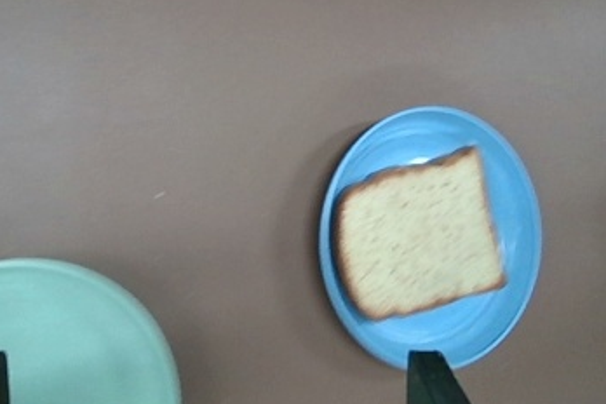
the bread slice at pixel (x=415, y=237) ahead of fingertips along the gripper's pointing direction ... 13 inches
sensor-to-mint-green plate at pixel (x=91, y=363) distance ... 17 inches
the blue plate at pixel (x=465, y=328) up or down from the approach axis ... down
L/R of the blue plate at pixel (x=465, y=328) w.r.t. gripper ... right
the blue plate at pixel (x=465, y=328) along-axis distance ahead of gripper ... 14 inches
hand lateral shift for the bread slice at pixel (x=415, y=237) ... 5 inches right
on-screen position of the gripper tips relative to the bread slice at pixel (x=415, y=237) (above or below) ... below
